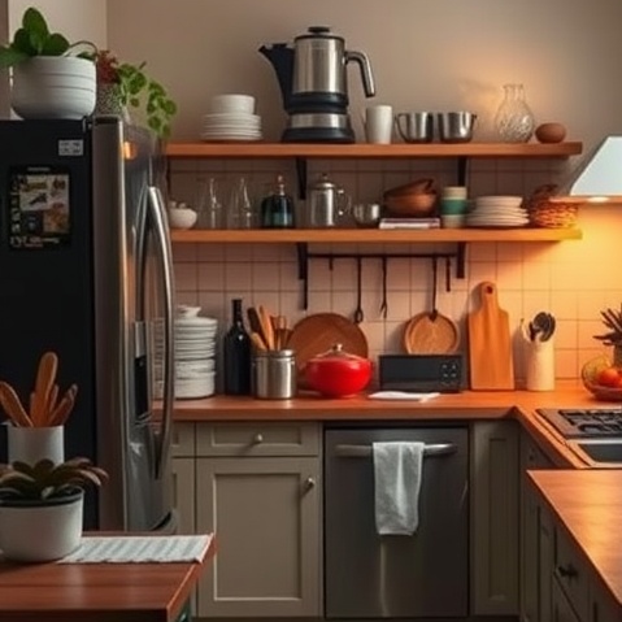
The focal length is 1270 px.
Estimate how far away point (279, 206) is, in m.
4.72
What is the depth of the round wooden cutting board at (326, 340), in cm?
493.4
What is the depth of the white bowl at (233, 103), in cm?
469.9
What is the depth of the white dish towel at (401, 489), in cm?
431.6
